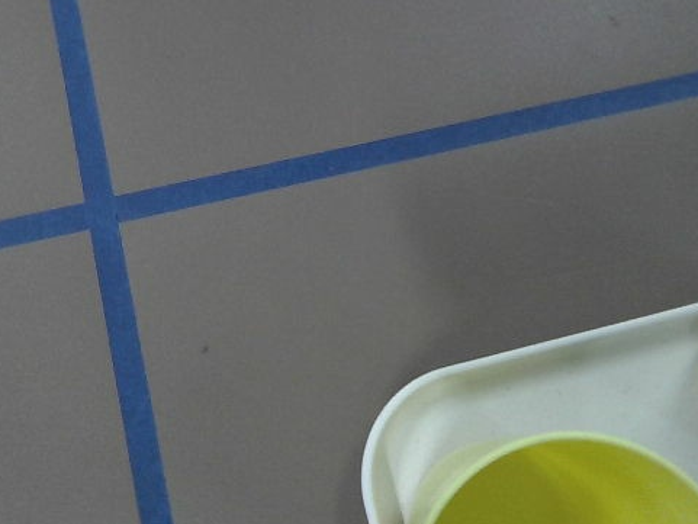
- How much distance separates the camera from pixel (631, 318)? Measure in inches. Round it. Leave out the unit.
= 9
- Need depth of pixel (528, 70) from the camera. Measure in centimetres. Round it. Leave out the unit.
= 26
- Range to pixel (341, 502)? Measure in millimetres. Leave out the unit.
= 224
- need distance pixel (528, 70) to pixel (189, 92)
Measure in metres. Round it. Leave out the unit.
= 0.13
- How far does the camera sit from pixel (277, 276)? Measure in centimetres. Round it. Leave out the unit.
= 24
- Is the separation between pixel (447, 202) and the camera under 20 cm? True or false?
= False.
